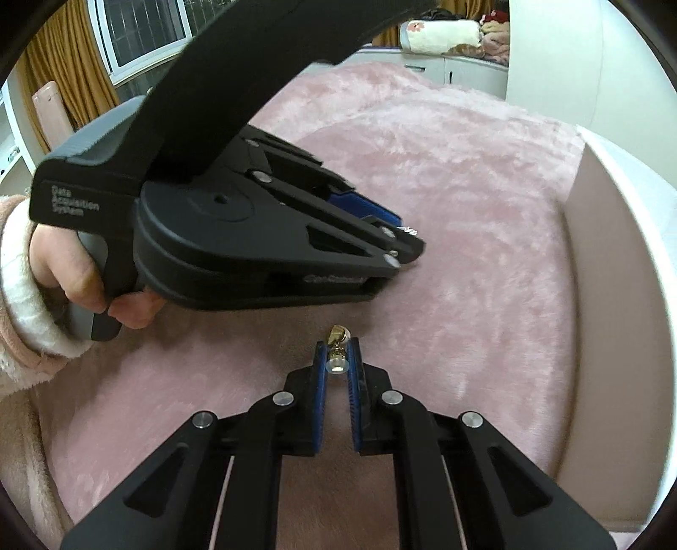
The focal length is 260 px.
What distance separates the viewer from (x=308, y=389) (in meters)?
0.086

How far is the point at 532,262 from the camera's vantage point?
0.155 meters

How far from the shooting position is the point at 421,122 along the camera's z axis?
280 mm

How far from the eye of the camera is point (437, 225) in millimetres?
184

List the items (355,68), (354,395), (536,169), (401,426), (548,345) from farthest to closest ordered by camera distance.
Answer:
1. (355,68)
2. (536,169)
3. (548,345)
4. (354,395)
5. (401,426)

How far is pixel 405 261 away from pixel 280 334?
0.085 metres

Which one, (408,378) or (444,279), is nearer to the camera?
(408,378)

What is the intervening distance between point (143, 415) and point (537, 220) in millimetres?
345

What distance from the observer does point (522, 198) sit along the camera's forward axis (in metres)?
0.196

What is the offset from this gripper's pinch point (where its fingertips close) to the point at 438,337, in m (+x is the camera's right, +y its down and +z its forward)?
(0.056, -0.004, 0.009)

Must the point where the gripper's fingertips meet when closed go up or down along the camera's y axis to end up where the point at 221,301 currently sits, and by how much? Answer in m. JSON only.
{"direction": "up", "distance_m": 0.032}

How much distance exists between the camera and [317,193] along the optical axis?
0.469ft

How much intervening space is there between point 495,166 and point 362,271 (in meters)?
0.251

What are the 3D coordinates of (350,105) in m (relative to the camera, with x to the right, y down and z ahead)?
(0.020, -0.280, 0.347)

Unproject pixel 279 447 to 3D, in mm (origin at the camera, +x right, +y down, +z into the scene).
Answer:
(-17, 47, 61)

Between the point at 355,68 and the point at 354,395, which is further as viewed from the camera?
the point at 355,68

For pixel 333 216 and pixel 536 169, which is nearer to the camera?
pixel 333 216

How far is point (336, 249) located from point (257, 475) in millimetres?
70

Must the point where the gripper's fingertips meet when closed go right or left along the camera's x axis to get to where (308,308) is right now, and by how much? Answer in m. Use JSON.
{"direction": "left", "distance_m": 0.019}

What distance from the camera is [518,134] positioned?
0.276 meters

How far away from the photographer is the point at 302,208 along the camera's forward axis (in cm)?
8.6

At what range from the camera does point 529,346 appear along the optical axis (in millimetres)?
123

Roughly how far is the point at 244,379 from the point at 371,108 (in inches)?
14.93

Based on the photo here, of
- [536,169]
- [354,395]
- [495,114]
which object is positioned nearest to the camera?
[354,395]

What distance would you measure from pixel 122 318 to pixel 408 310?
16.2 centimetres

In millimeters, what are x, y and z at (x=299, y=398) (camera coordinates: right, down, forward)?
(-13, 40, 82)

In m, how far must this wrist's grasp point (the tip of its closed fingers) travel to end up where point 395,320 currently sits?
0.040
